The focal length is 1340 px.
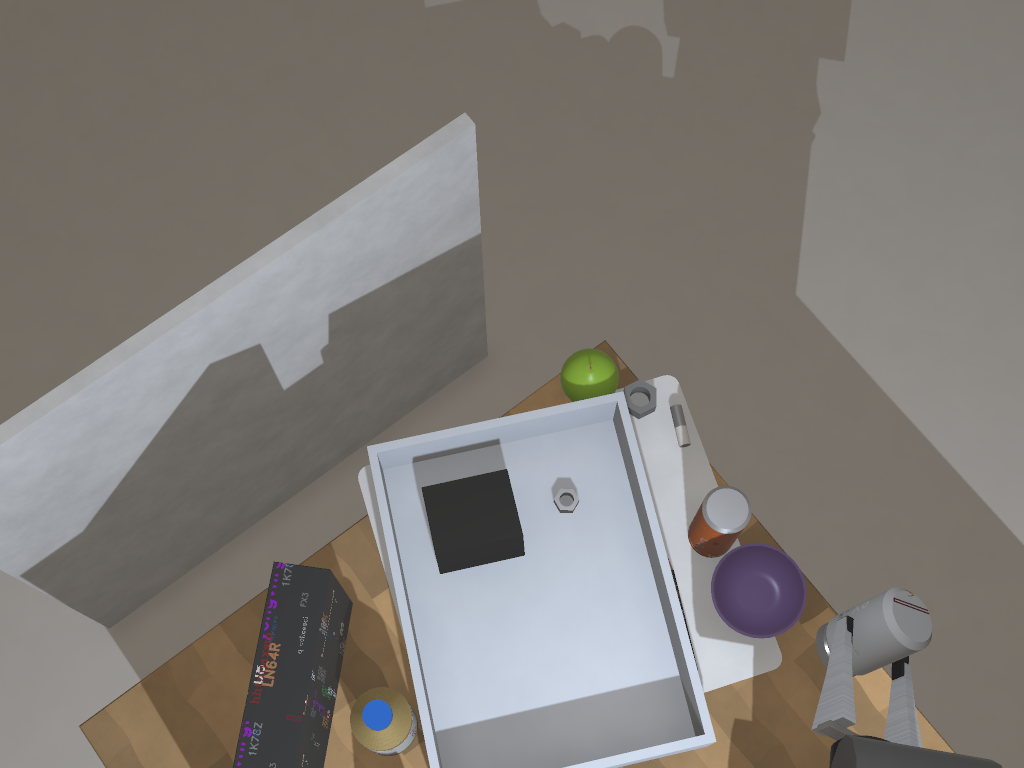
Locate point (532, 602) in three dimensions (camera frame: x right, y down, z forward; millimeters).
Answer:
(23, 250, 1537)

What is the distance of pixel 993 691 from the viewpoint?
215.1 cm

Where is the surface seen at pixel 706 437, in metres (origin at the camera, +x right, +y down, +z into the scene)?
(0.332, 0.091, 2.291)

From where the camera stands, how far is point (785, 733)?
1492 millimetres

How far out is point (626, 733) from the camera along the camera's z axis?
4.885 ft

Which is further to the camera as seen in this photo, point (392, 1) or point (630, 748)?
point (392, 1)

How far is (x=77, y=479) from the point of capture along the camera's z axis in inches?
65.26

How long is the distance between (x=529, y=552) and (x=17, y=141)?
1462mm

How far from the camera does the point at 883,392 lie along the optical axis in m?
2.32

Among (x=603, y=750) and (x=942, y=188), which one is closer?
(x=603, y=750)

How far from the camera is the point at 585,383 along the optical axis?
61.51 inches

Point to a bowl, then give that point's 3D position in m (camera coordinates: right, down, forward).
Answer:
(758, 590), at (0.283, 0.237, 1.540)

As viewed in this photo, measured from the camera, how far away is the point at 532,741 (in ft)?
4.88

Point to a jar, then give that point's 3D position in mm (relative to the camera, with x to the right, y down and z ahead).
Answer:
[881, 630], at (340, 226, 1234)

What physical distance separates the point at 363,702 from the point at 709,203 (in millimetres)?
1331

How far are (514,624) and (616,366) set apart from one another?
12.78 inches

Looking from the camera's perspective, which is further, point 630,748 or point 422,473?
point 422,473

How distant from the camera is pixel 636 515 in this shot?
1.57 meters

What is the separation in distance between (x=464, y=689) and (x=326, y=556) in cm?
22.2
